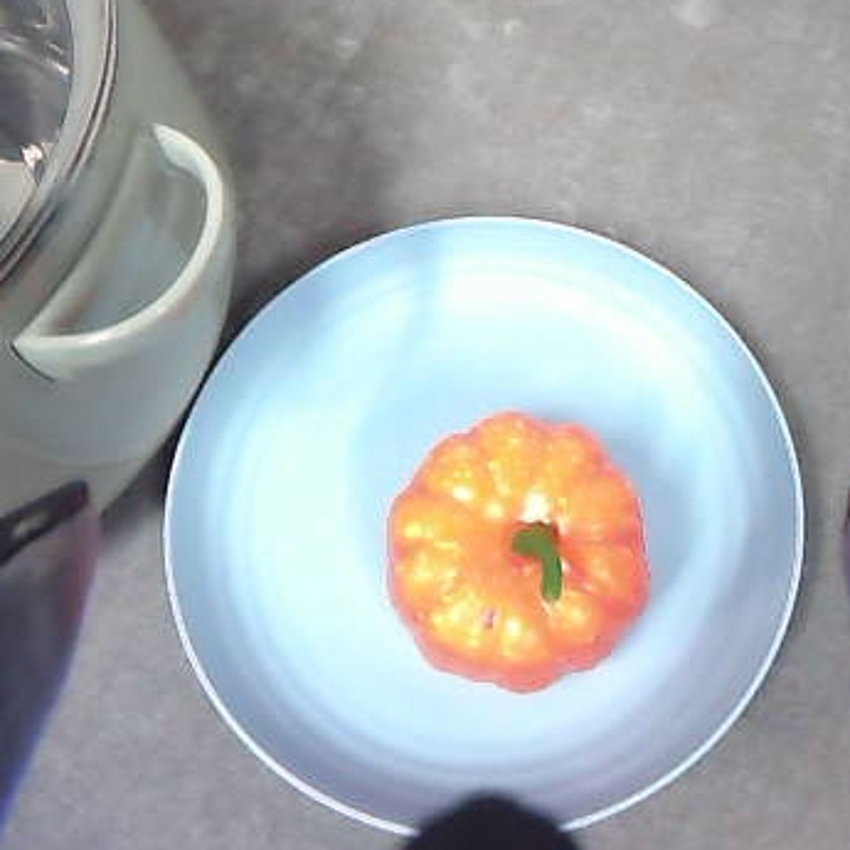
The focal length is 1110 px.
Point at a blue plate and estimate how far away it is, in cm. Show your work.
Location: (309, 447)
Opposite edges: (163, 532), (804, 514)
Size in pixels = √((804 − 163)² + (532 − 514)²) = 641 px
True size ≈ 20.2 cm
Distance from the camera = focal length × true size / size in pixels = 1110 × 20.2 / 641 = 35.0 cm
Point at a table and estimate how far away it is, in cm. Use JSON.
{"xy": [777, 6], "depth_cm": 45.6}
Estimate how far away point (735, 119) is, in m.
0.433
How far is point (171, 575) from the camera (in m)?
0.353
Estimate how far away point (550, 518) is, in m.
0.314
